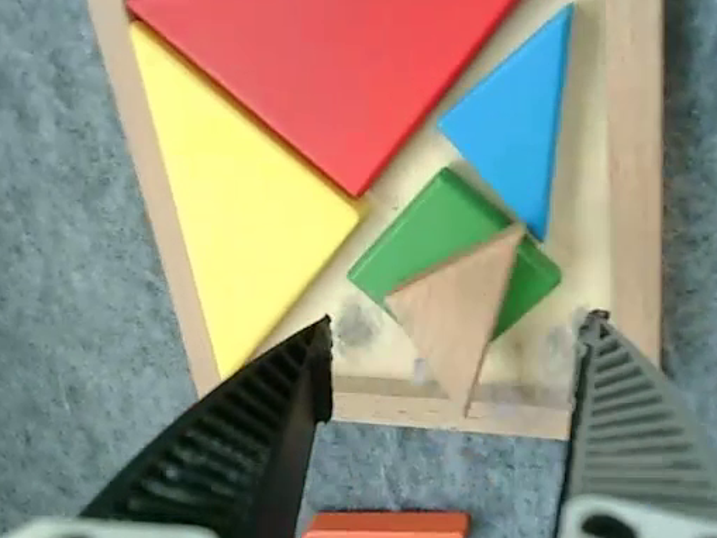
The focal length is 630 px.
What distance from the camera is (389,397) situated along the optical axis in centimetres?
16.5

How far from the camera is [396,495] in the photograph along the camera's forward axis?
190mm

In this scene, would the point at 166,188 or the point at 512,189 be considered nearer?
the point at 512,189

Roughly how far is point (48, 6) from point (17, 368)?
4.86 inches

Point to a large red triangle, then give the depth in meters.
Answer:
(357, 48), 0.130 meters

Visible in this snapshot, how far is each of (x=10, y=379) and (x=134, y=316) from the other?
6.6 centimetres

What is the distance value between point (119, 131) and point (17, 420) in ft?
0.413

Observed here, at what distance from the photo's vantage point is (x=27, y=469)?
0.243 meters

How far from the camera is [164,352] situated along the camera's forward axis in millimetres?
196

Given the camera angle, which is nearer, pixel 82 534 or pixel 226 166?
pixel 82 534

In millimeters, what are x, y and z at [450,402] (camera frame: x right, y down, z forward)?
(23, 33, 159)

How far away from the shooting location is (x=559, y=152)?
13.3 centimetres

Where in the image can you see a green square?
[440,238]

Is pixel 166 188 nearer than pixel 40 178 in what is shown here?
Yes

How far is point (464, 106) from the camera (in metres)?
0.128

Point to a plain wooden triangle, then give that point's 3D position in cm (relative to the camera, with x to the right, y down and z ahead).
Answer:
(461, 309), at (2.3, 0.9, 14.0)

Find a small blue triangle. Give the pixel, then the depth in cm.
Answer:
[524, 119], 12.5 cm

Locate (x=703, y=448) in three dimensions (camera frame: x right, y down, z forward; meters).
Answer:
(0.046, 0.024, 0.086)

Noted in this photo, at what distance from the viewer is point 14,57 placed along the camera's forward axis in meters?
0.167

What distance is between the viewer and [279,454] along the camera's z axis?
9.7 cm

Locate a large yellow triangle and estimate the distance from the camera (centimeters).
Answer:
[250,203], 15.4 centimeters

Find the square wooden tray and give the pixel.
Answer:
[630, 119]
